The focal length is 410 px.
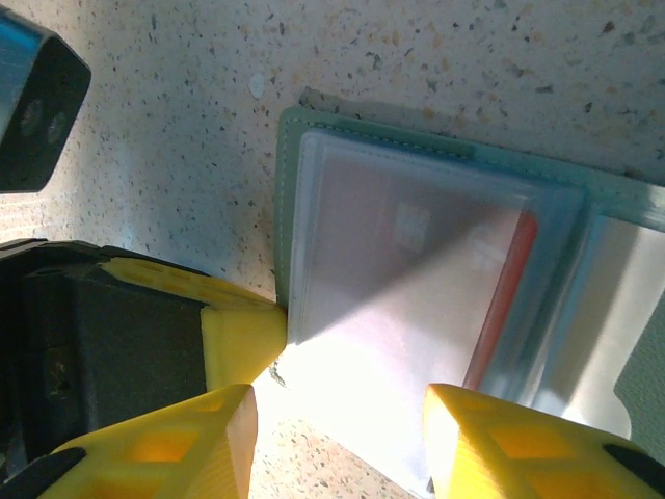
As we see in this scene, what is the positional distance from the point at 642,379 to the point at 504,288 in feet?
0.103

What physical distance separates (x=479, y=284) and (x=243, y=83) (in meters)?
0.103

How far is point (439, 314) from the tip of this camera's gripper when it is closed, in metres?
0.032

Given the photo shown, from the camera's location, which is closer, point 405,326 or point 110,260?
point 405,326

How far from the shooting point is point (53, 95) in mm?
114

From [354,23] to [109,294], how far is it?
98 mm

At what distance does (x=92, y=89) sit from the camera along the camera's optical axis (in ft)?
0.676

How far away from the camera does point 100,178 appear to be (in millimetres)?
226

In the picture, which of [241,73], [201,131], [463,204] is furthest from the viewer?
[201,131]

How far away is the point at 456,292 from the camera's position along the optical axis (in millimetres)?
96

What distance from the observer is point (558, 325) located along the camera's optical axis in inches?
3.43

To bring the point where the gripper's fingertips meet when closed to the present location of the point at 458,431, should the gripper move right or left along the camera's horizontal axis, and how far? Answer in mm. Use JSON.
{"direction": "right", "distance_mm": 20}

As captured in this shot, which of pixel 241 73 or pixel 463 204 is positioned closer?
pixel 463 204

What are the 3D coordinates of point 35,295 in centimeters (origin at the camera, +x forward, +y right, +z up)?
(10.8, -8.0, -1.1)

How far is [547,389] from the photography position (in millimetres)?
93

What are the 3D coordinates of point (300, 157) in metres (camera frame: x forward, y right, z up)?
(0.119, -0.010, 0.028)

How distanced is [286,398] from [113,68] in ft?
0.557

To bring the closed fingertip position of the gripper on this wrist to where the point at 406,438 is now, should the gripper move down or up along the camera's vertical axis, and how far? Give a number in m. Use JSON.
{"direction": "down", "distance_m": 0.019}

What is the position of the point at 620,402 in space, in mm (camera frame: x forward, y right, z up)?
(84, 60, -31)

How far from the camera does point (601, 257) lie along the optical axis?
0.080 metres

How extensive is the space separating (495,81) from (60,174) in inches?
10.77

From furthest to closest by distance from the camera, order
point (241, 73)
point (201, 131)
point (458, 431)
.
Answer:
point (201, 131), point (241, 73), point (458, 431)

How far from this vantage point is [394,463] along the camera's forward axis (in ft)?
0.402

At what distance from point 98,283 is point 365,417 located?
0.086 m

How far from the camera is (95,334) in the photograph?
11.0 centimetres

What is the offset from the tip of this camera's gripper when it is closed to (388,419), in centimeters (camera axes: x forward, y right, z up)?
(2.7, 1.5, -1.4)

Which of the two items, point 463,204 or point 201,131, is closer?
point 463,204
